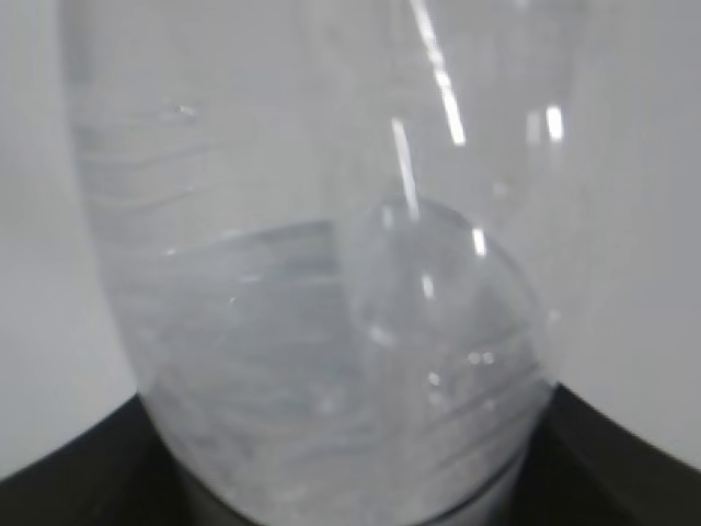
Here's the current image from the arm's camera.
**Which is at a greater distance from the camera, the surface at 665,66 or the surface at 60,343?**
The surface at 60,343.

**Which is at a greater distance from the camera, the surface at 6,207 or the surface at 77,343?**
The surface at 77,343.

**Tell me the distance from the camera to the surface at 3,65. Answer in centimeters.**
Approximately 36.8 cm.

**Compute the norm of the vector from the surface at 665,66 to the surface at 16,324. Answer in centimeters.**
Approximately 44.9 cm.

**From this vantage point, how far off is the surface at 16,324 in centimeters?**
Approximately 36.3 cm.

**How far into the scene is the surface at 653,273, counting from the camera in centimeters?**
Approximately 33.2 cm.

